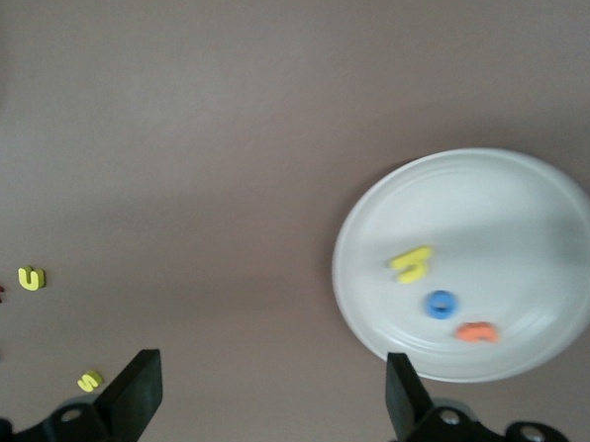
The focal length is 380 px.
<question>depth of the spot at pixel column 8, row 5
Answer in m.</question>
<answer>0.330 m</answer>
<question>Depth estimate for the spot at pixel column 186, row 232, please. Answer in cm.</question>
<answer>36.1 cm</answer>
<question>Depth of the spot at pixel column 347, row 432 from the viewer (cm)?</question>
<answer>39.2 cm</answer>
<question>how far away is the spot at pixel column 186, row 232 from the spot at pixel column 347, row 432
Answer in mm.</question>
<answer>262 mm</answer>
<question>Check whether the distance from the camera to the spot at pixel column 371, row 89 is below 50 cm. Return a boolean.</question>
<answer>True</answer>
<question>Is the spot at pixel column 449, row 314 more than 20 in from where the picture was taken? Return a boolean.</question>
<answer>False</answer>
